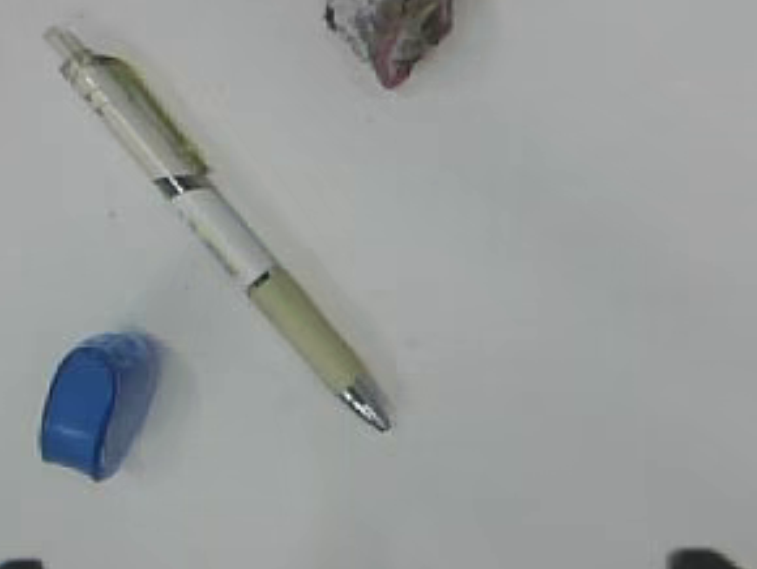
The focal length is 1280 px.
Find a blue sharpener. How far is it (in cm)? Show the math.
Location: (103, 387)
Edges: (74, 468), (121, 335)
Size in pixels = √((121 − 74)² + (468 − 335)²) = 141 px
Real size ≈ 3.8 cm
Distance from the camera = focal length × real size / size in pixels = 1280 × 3.8 / 141 = 34.5 cm
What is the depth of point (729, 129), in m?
0.346
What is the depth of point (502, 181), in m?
0.356
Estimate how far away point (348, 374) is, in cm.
35.6
